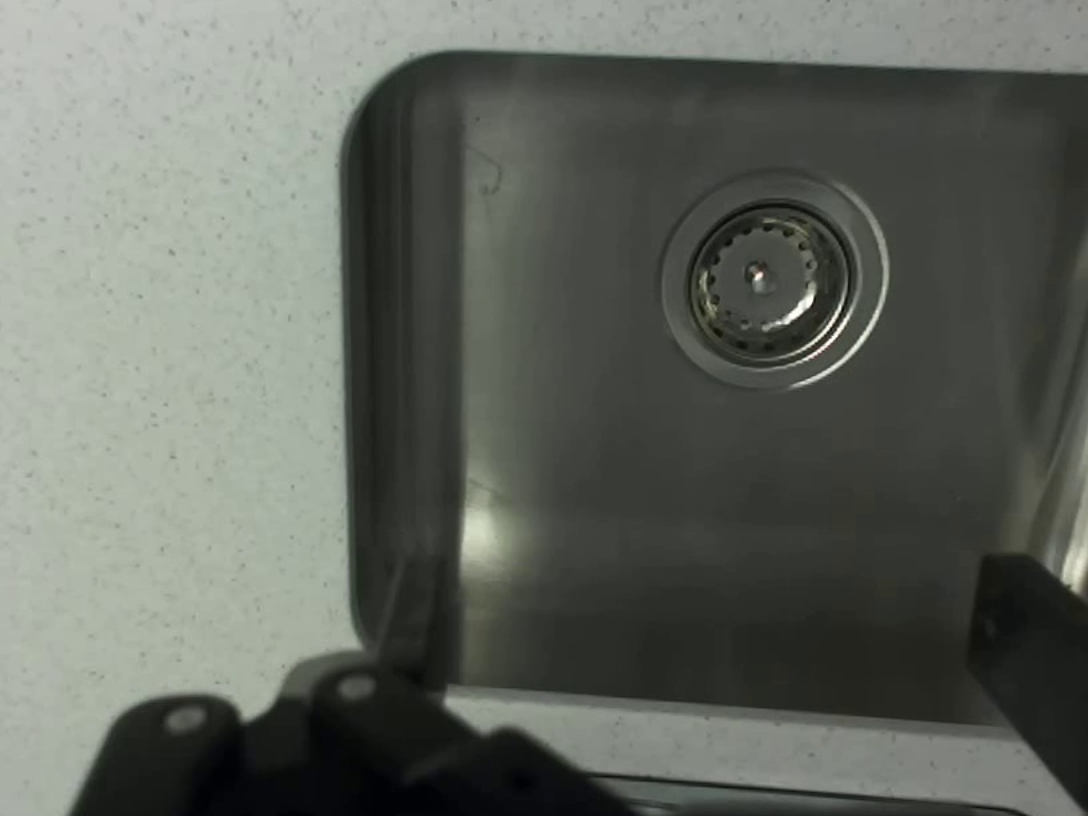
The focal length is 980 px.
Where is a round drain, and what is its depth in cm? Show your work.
Pixel: (775, 248)
Edge pixels: (663, 281), (886, 281)
Size in the image = 886 − 663 = 223 px
Actual size ≈ 11.7 cm
Distance from the camera = focal length × actual size / size in the image = 980 × 11.7 / 223 = 51.4 cm
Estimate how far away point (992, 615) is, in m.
0.153
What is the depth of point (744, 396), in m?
0.542
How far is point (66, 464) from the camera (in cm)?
40.9
